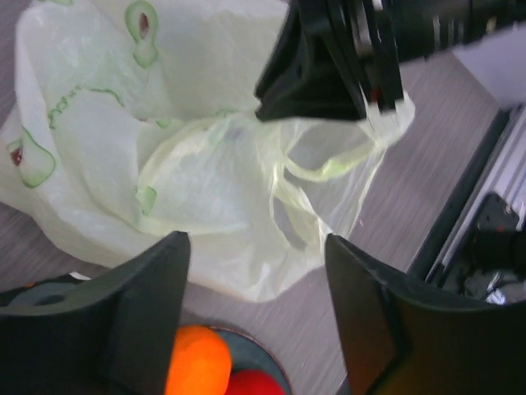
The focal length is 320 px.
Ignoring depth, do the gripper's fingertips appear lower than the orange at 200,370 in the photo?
No.
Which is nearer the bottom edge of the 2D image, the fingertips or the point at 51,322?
The point at 51,322 is closer to the bottom edge than the fingertips.
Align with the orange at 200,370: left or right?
Left, I think.
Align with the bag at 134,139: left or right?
Left, I think.
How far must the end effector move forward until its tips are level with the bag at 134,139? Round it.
13 cm.
